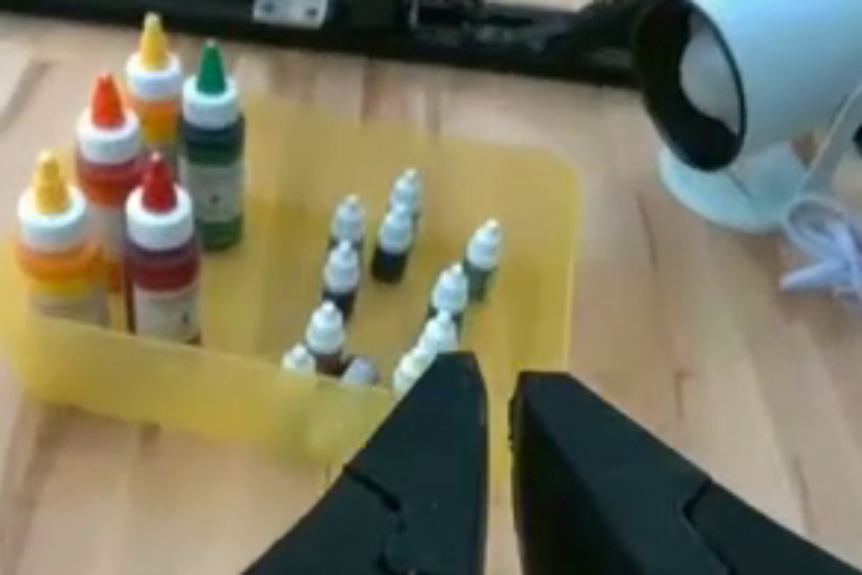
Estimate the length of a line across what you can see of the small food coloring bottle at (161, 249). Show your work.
True span ≈ 3.1 cm
Edges: (124, 251), (198, 248)
Span in pixels = √((198 − 124)² + (251 − 248)²) = 74 px
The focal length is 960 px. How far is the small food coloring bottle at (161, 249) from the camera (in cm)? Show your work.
Depth = focal length × true span ÷ span in pixels = 960 × 3.1 ÷ 74 = 40.2 cm
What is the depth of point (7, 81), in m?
0.61
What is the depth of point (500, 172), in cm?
53.5
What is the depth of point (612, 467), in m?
0.08
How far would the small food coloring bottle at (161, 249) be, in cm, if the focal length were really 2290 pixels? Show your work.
Depth = focal length × true span ÷ span in pixels = 2290 × 3.1 ÷ 74 = 95.9 cm
